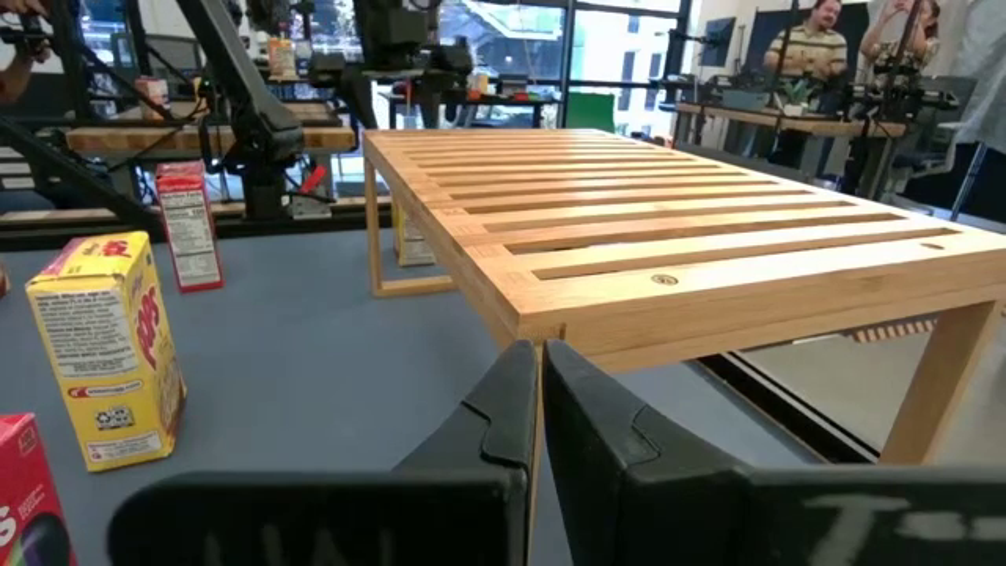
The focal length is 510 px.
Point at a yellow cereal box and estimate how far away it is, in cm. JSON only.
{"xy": [96, 290], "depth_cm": 25.9}
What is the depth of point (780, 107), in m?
2.512
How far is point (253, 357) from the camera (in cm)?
42.1
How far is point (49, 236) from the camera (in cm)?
72.9
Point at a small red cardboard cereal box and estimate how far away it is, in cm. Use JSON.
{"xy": [186, 214], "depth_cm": 50.9}
